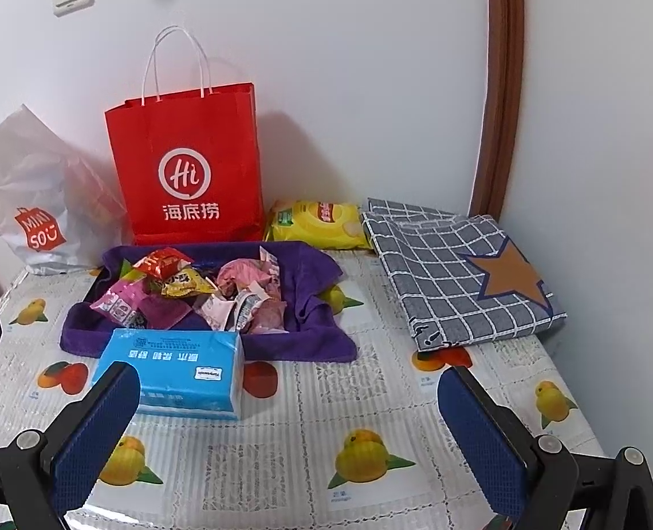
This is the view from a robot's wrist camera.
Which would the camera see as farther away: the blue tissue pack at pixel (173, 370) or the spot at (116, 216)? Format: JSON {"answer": "spot at (116, 216)"}
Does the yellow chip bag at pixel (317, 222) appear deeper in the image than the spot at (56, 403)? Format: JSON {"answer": true}
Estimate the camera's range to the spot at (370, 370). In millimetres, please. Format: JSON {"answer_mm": 400}
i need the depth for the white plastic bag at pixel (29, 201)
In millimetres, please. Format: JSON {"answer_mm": 401}
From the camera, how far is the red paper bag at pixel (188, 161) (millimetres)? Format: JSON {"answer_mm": 476}
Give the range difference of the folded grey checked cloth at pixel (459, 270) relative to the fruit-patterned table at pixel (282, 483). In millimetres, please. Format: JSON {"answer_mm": 260}
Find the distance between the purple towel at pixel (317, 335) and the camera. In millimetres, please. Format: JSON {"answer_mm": 399}
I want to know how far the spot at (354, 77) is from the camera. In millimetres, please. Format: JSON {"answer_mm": 563}
